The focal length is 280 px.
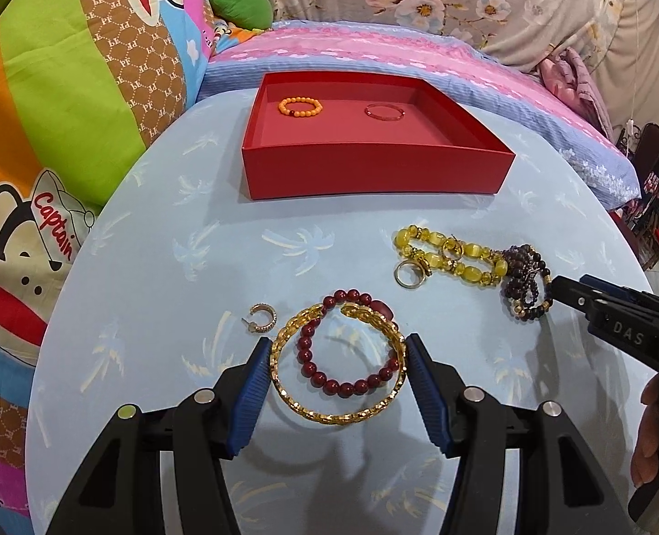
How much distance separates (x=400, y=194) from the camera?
0.772 ft

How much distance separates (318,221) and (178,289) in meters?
0.114

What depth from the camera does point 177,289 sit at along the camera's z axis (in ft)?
0.561

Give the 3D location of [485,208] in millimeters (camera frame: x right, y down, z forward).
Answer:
(148, -57, 236)

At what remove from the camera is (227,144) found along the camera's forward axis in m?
0.282

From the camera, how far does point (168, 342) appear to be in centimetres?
14.8

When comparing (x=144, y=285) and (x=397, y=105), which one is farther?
(x=397, y=105)

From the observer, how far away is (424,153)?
20.1cm

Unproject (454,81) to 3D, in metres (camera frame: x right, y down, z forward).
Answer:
(0.248, -0.374, 0.435)

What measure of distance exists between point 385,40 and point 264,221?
2.917ft

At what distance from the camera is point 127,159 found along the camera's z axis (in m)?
0.260

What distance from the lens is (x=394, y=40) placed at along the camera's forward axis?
73.2cm

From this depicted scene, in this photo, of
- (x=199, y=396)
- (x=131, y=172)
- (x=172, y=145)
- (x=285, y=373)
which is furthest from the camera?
(x=172, y=145)

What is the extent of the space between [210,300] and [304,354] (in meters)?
0.071

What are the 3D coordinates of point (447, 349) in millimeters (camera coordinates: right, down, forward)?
(72, 50, 156)

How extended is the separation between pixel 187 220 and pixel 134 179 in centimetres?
11.9

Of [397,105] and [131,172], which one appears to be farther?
[397,105]

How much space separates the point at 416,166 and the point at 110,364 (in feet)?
0.885

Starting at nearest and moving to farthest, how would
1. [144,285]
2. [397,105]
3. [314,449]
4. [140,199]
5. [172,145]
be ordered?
1. [314,449]
2. [144,285]
3. [140,199]
4. [172,145]
5. [397,105]

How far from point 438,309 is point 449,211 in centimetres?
10.0

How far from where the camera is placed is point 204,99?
0.389m

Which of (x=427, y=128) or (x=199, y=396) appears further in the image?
(x=427, y=128)

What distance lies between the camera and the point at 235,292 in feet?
0.566
